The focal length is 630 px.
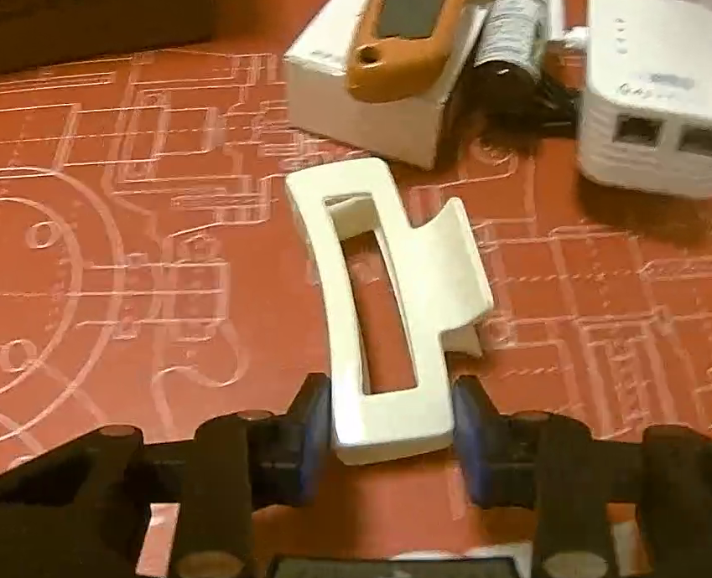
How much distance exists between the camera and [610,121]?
178 mm

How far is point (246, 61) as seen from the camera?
0.841 feet

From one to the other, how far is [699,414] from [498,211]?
101 millimetres

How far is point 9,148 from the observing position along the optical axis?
0.751ft

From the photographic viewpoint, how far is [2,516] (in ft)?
0.220

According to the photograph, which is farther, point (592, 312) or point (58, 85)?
point (58, 85)

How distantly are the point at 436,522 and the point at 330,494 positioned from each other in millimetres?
31

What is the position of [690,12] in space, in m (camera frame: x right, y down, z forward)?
(0.130, -0.106, 0.202)

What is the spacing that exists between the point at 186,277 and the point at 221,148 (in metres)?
0.057

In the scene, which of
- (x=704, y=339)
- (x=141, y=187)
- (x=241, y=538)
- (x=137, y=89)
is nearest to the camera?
(x=241, y=538)

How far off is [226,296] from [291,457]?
3.90 inches

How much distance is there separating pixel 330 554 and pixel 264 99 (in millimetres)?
174

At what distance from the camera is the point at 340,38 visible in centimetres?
21.0

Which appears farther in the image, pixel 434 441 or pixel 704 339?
pixel 704 339

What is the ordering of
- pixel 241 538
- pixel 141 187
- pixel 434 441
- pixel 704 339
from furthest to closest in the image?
pixel 141 187, pixel 704 339, pixel 434 441, pixel 241 538

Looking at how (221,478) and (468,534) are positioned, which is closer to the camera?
(221,478)

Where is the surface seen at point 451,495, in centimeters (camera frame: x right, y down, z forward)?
(2.6, 5.9, 16.9)

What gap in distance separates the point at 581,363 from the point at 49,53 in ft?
0.853

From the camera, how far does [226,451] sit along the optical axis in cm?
9.4

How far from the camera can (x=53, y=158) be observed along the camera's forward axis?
0.226m

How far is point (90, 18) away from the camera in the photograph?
244mm

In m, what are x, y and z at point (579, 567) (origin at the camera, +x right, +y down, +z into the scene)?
(0.024, 0.031, 0.062)

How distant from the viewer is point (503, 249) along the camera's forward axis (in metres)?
0.212
